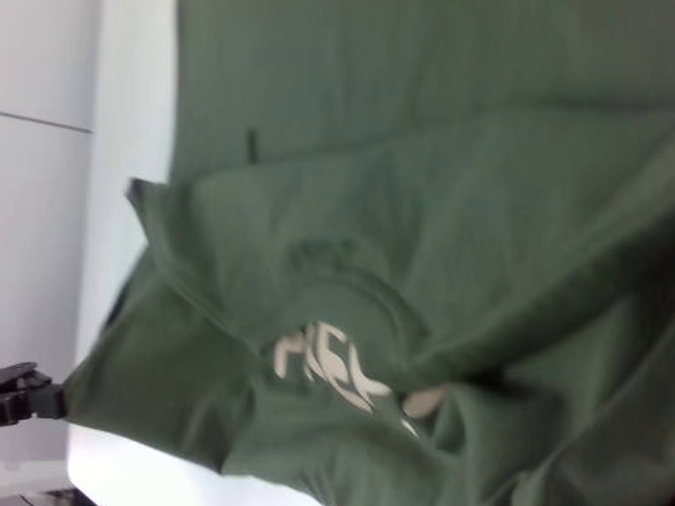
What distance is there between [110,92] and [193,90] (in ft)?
0.833

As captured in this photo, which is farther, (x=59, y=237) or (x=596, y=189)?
(x=59, y=237)

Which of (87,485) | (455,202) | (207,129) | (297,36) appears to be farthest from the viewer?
(87,485)

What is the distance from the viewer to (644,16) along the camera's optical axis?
0.265m

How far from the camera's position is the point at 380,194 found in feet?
1.239

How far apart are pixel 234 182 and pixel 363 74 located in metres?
0.136

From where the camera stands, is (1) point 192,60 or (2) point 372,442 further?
(1) point 192,60

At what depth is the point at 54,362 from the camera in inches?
35.16

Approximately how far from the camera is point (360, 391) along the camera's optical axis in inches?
14.40

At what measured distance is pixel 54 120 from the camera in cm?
89.6

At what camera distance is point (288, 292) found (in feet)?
1.447

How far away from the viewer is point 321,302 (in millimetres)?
407

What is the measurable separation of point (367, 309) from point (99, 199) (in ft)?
1.745

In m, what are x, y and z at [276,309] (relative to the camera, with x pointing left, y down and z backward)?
(0.037, 0.034, -0.450)

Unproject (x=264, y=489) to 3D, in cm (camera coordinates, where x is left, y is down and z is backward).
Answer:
(4.3, 13.9, -44.4)

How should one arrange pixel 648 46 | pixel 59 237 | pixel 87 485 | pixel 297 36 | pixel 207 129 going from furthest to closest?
pixel 59 237 > pixel 87 485 > pixel 207 129 > pixel 297 36 > pixel 648 46

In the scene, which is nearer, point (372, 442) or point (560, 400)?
point (560, 400)

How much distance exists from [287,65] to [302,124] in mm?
46

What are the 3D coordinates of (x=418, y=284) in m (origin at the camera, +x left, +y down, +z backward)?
(-0.037, 0.015, -0.344)

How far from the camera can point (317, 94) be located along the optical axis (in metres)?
0.446

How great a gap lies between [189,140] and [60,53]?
38.2cm

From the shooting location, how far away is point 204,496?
51.1cm

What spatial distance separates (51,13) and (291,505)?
0.693 meters
